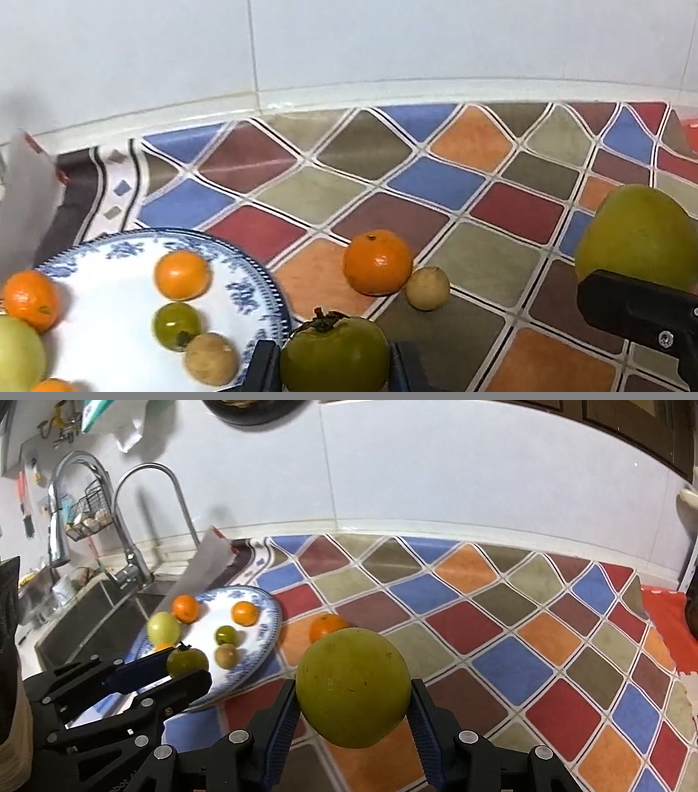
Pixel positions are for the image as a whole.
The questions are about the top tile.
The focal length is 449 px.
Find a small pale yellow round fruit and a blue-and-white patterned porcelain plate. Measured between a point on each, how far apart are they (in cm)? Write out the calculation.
Small pale yellow round fruit: at (427, 288), depth ≈ 25.5 cm
Blue-and-white patterned porcelain plate: at (260, 284), depth ≈ 26.9 cm
Gap across the image ≈ 9.9 cm
Depth gap = 26.9 − 25.5 = 1.4 cm
Total distance = √(gap across the image² + depth gap²) = √(9.9² + 1.4²) = 10.0 cm
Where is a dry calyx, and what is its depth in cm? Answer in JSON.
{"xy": [326, 321], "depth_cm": 12.2}
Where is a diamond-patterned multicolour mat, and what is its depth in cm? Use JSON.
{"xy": [485, 248], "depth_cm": 31.2}
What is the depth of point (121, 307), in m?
0.267
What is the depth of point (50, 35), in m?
0.314
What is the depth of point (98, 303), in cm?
27.0
